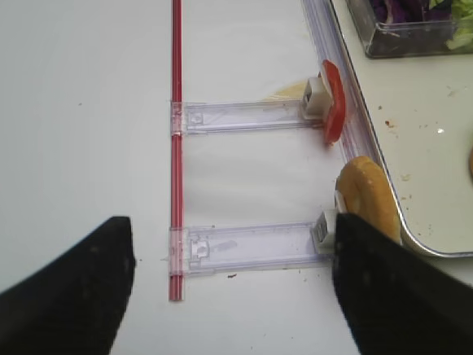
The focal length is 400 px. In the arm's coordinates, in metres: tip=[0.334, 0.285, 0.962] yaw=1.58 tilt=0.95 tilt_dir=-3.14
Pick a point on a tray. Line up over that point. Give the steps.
Tray: at (426, 247)
Spot straight below the gripper: (227, 341)
Offset right in the picture ≈ 0.154 m
Offset up in the picture ≈ 0.062 m
Picture right, in the arm's axes = (cos(yaw), sin(yaw)) = (cos(1.58), sin(1.58)) = (-0.009, 1.000)
Picture up, in the arm's axes = (-sin(yaw), cos(yaw)) = (-1.000, -0.009)
Move = offset right × picture right + offset up × picture up = 0.154 × (-0.009, 1.000) + 0.062 × (-1.000, -0.009) = (-0.063, 0.153) m
New position = tip + move = (0.334, 0.285) + (-0.063, 0.153) = (0.271, 0.438) m
Length of the move = √((-0.063)² + 0.153²) = 0.165 m
Lined up to begin with (within 0.02 m)? 0.165 ≥ 0.02, so no
